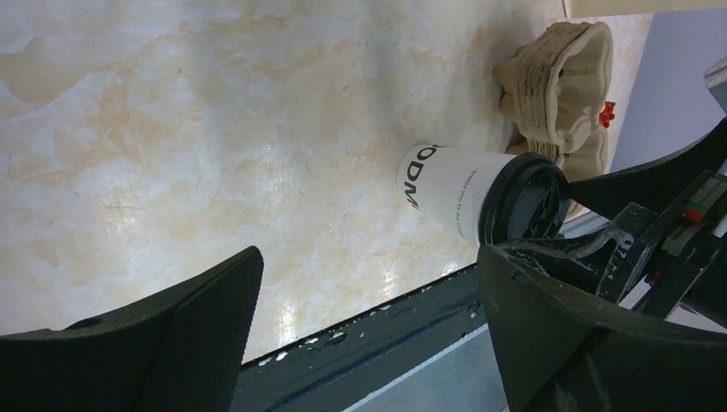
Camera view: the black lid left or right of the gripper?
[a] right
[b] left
a
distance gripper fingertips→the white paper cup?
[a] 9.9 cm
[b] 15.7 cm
b
